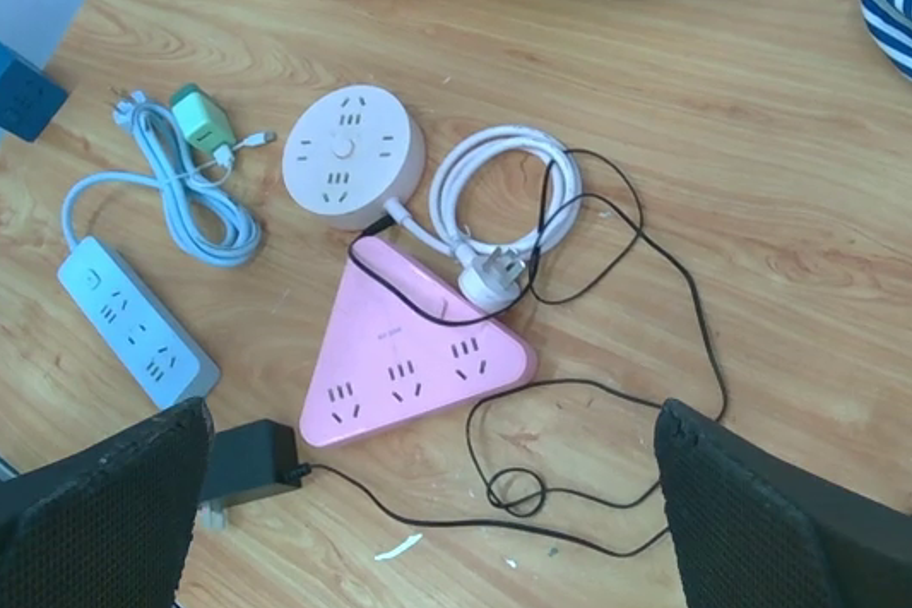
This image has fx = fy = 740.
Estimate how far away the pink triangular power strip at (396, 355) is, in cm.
46.5
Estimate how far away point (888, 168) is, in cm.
41.2
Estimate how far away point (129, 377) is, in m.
0.560
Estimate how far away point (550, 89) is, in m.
0.503
